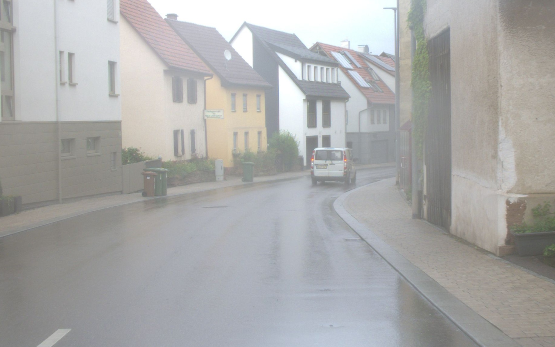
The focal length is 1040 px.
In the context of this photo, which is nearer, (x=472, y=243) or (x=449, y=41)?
(x=472, y=243)

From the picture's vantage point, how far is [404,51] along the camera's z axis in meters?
48.3

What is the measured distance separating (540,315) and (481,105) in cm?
768

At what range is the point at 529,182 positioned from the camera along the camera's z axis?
14.6m

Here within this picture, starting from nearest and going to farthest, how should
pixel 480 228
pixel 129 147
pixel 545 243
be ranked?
pixel 545 243
pixel 480 228
pixel 129 147

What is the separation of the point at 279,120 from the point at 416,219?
55.8m

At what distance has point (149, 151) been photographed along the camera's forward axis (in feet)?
164

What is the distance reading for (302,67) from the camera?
79271mm

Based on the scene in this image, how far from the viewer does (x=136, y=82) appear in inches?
1997

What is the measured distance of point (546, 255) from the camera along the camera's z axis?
46.5 feet

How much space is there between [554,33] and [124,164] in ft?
91.7

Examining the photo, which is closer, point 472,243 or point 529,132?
point 529,132

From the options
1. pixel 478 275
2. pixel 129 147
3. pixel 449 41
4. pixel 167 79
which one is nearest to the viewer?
pixel 478 275

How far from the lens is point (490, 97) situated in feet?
52.5

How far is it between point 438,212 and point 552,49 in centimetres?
843

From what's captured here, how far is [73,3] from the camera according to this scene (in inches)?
1348

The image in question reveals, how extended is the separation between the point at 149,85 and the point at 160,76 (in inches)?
28.1

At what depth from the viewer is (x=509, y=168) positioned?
1467 cm

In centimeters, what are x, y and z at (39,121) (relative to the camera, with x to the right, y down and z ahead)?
(-707, -152, 3085)

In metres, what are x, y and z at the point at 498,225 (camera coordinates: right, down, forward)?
(3.29, 0.77, 15.44)

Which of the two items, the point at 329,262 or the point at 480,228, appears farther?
the point at 480,228

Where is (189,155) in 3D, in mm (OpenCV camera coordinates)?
(-4491, -914, 52815)

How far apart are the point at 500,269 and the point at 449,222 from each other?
25.3 feet
